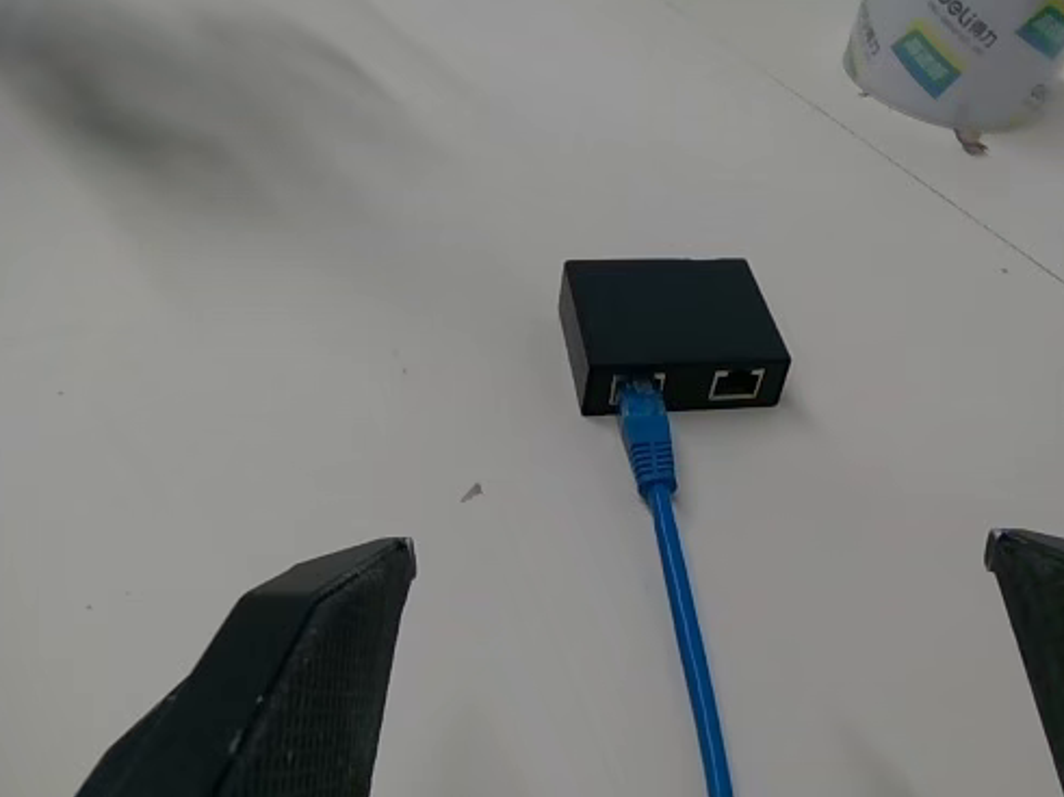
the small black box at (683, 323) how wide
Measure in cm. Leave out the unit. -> 5.8
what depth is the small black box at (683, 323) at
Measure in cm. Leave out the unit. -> 22.9
